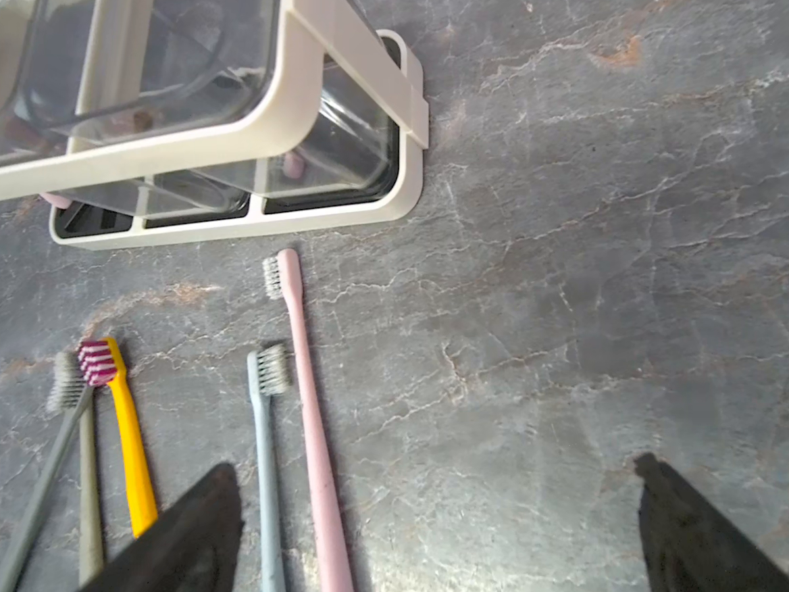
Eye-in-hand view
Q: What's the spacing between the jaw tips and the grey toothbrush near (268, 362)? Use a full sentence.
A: The distance separating the grey toothbrush near (268, 362) from the fingertips is 0.141 m.
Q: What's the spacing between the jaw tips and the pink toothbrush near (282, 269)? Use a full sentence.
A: The distance separating the pink toothbrush near (282, 269) from the fingertips is 0.146 m.
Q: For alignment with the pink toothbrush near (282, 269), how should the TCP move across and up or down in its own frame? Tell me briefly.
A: Shift 0.075 m left and 0.023 m down.
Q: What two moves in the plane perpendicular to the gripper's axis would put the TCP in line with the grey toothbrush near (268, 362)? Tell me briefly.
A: Shift 0.080 m left and 0.056 m down.
